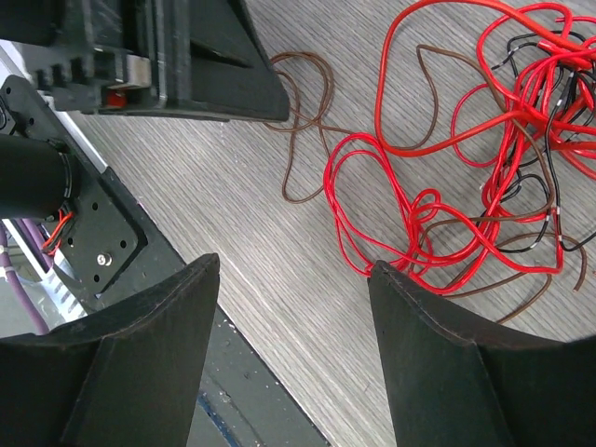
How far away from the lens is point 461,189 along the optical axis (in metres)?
0.20

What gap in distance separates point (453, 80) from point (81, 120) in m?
0.28

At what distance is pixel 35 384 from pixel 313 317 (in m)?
0.19

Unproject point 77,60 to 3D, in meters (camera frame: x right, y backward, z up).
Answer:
(-0.072, -0.117, 0.053)

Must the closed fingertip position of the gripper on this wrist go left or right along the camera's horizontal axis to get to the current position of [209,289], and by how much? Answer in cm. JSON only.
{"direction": "left", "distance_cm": 3.1}

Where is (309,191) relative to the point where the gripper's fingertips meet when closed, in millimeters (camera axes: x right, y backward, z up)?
(9, -80, 38)

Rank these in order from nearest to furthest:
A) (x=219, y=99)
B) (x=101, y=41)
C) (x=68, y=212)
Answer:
(x=101, y=41) → (x=219, y=99) → (x=68, y=212)

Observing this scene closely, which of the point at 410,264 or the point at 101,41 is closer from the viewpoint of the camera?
the point at 101,41

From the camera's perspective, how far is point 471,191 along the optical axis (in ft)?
0.64

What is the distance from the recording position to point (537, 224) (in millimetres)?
186

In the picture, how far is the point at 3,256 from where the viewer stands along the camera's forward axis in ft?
1.08

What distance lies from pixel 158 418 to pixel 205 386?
190 mm

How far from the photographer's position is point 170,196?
0.27m

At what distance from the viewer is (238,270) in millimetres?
249

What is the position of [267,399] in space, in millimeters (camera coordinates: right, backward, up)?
(-21, -246, -120)

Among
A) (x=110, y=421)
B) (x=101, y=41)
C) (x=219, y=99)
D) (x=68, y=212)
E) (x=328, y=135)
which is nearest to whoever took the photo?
(x=110, y=421)

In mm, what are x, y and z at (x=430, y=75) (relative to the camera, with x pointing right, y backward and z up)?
(73, -201, 82)

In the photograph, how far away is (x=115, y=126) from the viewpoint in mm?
283

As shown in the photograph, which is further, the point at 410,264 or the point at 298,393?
the point at 298,393

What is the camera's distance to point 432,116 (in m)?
0.20

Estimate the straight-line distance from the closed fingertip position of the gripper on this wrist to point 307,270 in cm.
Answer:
8.4

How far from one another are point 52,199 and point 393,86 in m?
0.26

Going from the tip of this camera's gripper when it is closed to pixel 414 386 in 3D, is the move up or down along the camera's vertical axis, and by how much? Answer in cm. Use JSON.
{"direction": "down", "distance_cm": 2.4}

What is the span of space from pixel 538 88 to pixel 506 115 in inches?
1.17

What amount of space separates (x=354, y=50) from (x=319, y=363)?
0.19 meters

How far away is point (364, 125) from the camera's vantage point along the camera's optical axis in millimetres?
215

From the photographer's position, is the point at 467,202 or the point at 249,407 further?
the point at 249,407
